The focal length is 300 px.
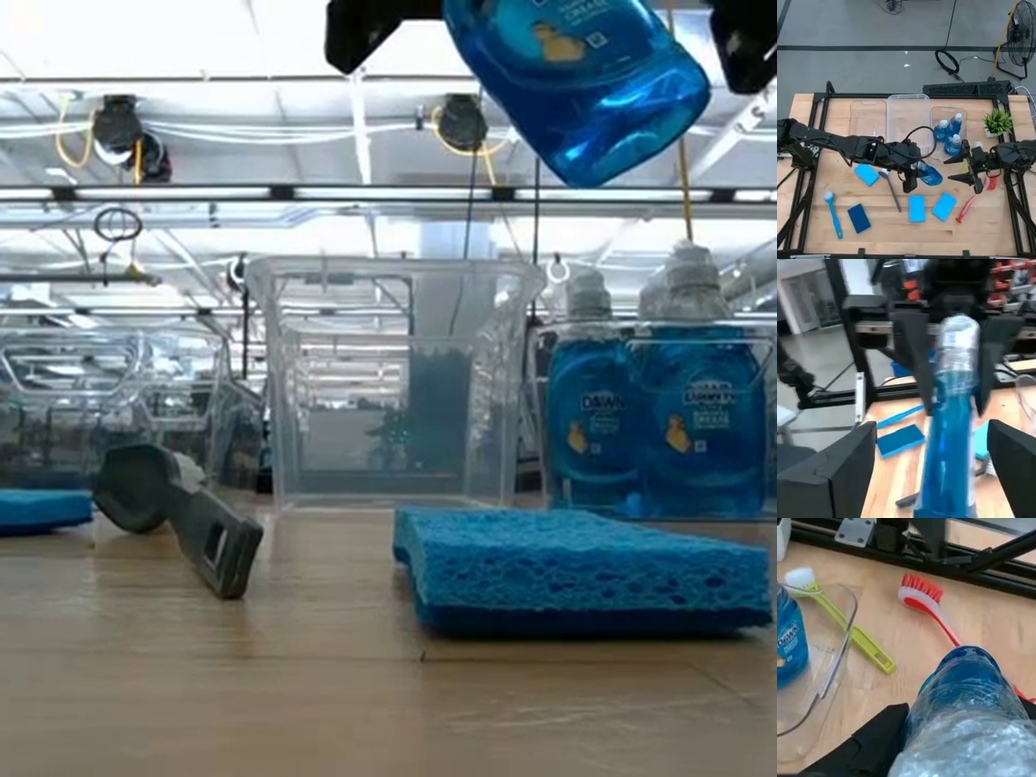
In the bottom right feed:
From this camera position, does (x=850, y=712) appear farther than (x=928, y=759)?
Yes

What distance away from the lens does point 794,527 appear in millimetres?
505

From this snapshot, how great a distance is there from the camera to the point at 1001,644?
0.444 m

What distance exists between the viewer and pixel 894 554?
49.6 centimetres

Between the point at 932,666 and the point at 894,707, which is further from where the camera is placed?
the point at 932,666

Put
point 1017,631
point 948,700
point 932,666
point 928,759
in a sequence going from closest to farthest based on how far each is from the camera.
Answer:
point 928,759 → point 948,700 → point 932,666 → point 1017,631

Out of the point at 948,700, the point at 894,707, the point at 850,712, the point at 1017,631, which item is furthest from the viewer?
the point at 1017,631

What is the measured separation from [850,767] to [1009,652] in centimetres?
41.1

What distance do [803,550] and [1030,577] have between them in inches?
15.24

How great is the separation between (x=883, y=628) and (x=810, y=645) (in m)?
0.099

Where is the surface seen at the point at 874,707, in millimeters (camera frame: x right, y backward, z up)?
(-37, -359, -71)

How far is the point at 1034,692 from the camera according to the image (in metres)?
0.402

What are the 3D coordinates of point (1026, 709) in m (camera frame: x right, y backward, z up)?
(0.036, -0.089, -0.019)

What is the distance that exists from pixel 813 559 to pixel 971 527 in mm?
319

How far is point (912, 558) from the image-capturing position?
49.7 cm

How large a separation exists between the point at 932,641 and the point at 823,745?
198 millimetres

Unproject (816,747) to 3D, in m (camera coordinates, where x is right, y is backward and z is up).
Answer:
(-0.094, -0.323, -0.106)

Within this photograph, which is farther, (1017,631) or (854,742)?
(1017,631)

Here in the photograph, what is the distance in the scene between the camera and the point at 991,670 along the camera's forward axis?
98 mm

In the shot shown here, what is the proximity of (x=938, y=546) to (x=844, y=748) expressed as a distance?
3.86 inches

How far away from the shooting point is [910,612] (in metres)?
0.455

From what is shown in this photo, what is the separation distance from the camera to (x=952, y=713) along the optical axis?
68 millimetres

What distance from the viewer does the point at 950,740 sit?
0.188 ft
